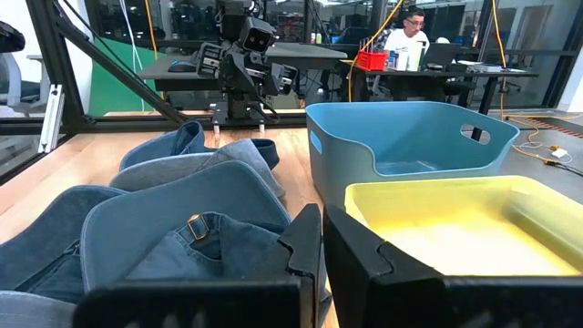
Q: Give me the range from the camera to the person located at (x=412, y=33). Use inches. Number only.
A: 99.0
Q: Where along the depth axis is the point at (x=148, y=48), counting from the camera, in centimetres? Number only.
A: 344.5
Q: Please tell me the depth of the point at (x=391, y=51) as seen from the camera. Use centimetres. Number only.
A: 239.8
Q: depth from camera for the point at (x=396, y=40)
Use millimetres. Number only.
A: 2489
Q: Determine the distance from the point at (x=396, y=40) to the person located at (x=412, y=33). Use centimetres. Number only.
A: 16.3
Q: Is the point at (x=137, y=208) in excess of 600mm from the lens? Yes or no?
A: no
